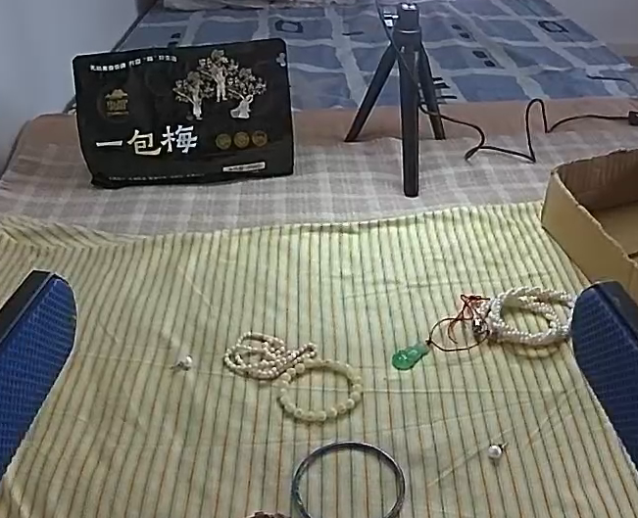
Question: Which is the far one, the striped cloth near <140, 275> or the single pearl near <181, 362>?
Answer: striped cloth

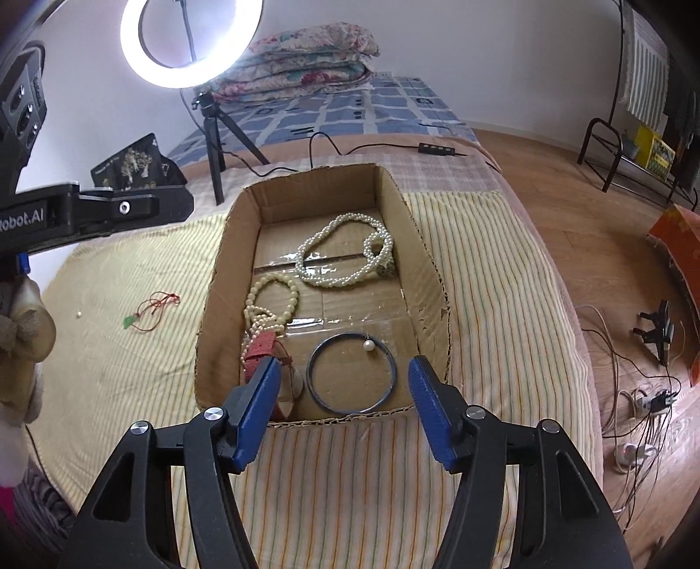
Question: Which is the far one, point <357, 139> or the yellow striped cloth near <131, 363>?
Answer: point <357, 139>

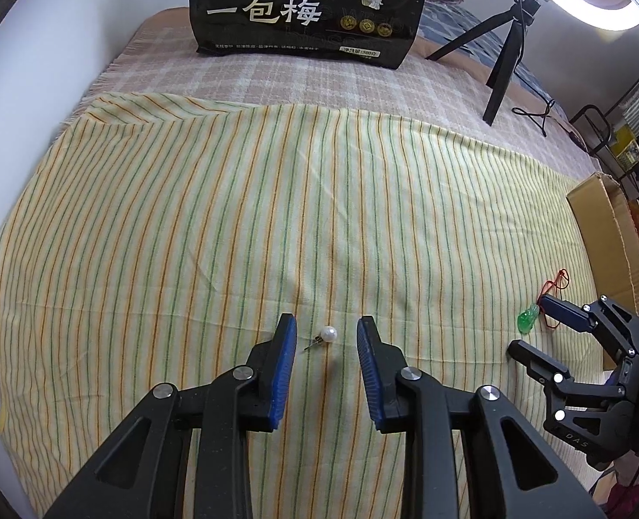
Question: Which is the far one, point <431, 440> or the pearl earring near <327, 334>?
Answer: pearl earring near <327, 334>

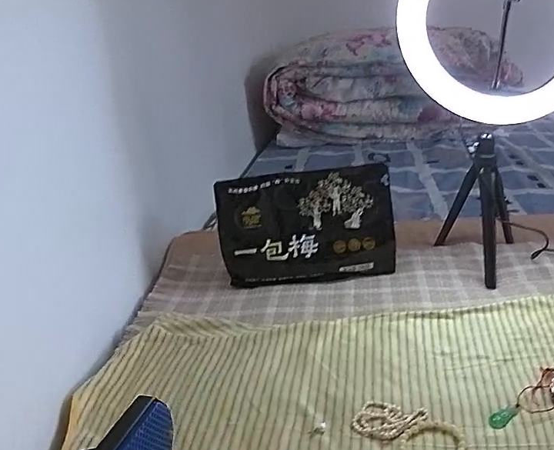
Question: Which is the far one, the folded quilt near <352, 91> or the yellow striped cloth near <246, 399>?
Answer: folded quilt

